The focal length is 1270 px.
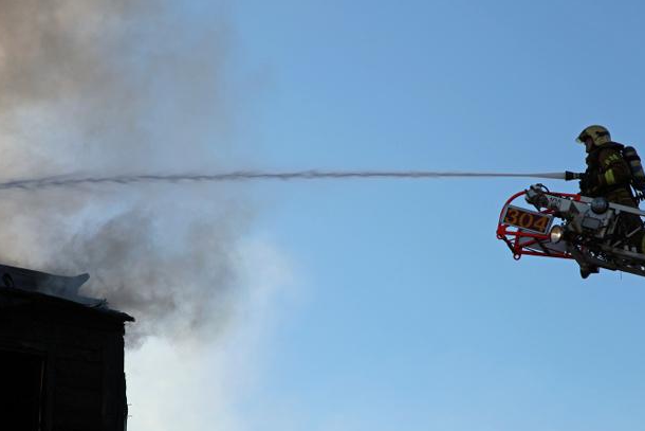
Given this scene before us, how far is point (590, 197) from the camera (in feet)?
62.8

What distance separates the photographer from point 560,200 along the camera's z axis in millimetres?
18854

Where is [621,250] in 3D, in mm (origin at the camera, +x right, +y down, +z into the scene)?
(4340, 507, 18537)

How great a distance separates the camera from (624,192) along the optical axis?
62.1 feet

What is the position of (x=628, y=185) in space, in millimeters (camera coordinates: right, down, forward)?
(4553, -440, 18980)

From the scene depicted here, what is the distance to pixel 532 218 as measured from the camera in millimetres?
19035

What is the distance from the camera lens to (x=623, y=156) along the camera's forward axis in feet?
62.6

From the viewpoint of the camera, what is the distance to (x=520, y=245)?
19.2 meters

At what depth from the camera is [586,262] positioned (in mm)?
18826

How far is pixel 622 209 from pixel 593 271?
1081mm

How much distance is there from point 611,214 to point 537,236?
3.74 feet

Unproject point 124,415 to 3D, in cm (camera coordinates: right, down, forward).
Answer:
(-330, 333, 2112)

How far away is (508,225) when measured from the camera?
19154 mm

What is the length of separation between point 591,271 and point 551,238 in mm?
796

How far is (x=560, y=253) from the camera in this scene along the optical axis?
754 inches
